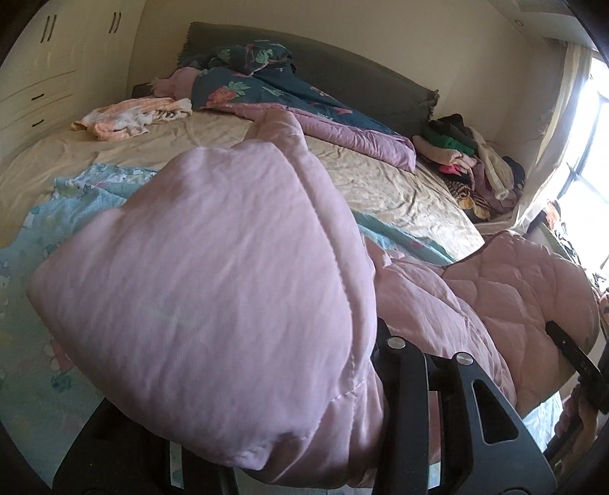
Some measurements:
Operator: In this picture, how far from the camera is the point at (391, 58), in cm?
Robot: It's about 143.9 cm away.
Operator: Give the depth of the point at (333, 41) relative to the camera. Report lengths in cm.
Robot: 138.5 cm, roughly.
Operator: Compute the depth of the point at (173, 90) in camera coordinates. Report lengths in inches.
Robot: I'd say 37.3 in.
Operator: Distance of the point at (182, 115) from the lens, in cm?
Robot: 78.6 cm from the camera.
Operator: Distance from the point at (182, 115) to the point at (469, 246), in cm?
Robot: 122.7 cm
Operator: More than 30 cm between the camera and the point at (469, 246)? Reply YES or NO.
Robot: YES
